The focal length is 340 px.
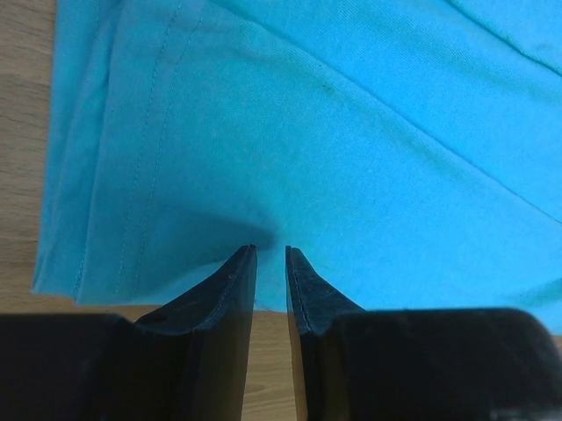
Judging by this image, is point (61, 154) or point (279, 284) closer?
point (61, 154)

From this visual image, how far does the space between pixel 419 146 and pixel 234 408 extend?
0.445 feet

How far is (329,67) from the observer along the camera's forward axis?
13.0cm

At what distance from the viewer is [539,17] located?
149mm

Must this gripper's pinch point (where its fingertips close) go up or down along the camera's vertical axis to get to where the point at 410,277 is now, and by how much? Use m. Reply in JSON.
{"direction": "down", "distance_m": 0.021}

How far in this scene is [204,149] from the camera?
12.7cm

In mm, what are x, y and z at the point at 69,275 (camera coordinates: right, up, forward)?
(-80, -23, 128)

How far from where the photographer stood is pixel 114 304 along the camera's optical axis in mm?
141

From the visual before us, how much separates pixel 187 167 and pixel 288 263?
5.2 centimetres

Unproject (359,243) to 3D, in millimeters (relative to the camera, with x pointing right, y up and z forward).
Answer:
(40, -15, 181)

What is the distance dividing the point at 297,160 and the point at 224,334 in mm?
89

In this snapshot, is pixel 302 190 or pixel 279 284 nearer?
pixel 302 190

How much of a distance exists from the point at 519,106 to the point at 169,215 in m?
0.178

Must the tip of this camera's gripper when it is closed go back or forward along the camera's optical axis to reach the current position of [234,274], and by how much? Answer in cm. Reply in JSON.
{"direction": "back", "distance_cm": 4.3}

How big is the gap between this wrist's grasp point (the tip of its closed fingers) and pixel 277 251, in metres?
0.015

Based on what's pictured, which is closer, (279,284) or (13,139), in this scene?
(13,139)

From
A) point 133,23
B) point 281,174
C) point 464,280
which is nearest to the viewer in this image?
point 133,23

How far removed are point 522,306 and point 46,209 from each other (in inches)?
12.25

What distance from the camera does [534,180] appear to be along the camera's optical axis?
8.04 inches

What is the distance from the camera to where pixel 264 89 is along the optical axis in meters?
0.125

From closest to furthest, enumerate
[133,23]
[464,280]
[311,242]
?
1. [133,23]
2. [311,242]
3. [464,280]

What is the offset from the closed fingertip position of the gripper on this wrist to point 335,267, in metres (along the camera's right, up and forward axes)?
(0.034, -0.011, 0.034)

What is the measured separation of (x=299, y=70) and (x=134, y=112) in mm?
60

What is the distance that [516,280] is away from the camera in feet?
0.815

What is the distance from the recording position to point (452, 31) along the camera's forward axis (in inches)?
5.39

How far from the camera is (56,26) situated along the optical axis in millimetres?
98

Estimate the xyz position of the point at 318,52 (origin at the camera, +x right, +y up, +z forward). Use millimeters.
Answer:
(13, 60, 126)
